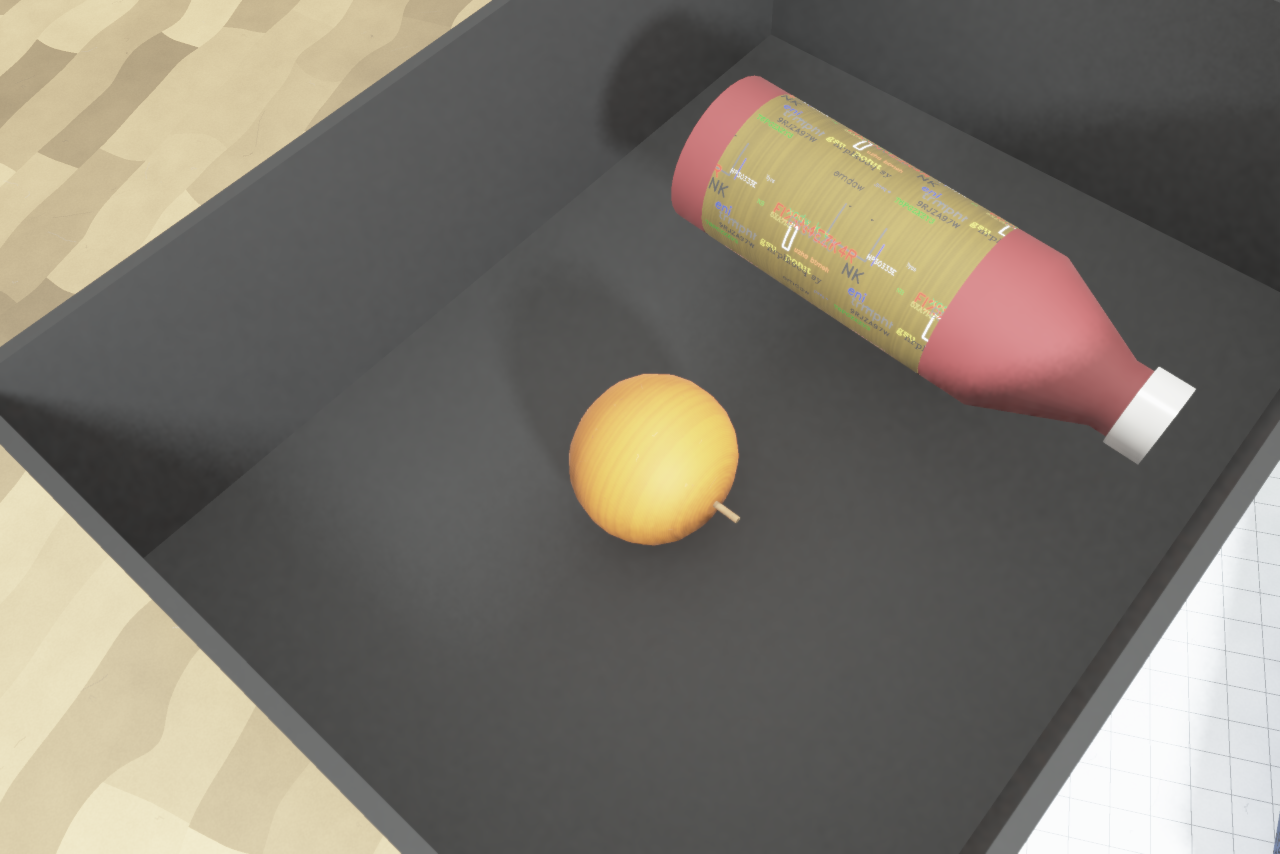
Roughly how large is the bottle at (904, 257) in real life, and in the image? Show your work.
True size ≈ 18.7 cm
Opposite edges: (698, 123), (1165, 428)
Size in the image = √((1165 − 698)² + (428 − 123)²) = 558 px
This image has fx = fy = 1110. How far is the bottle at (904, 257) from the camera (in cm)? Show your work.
Distance = focal length × true size ÷ size in the image = 1110 × 18.7 ÷ 558 = 37.2 cm
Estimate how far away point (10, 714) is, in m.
0.393
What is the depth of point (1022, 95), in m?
0.490
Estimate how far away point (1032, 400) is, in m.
0.367
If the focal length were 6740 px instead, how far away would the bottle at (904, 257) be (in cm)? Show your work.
Distance = focal length × true size ÷ size in the image = 6740 × 18.7 ÷ 558 = 225.9 cm
